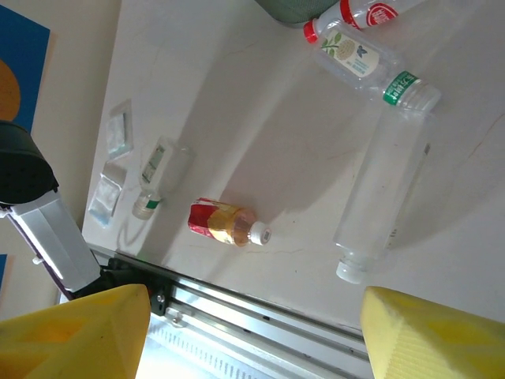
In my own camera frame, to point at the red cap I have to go up.
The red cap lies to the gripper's right.
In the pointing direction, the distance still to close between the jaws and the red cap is 43.2 cm.
